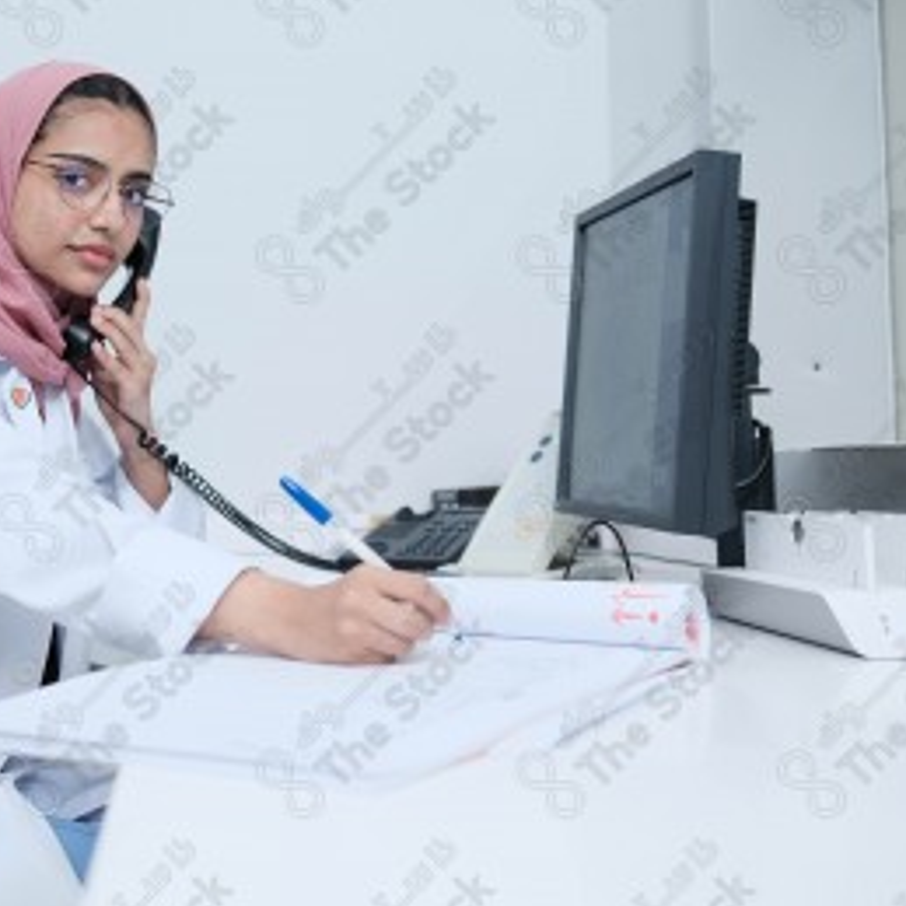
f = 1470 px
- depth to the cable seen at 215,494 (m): 1.550
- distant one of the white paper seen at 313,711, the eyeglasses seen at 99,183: eyeglasses
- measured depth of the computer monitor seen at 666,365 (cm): 118.5
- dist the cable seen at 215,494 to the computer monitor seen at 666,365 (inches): 21.3
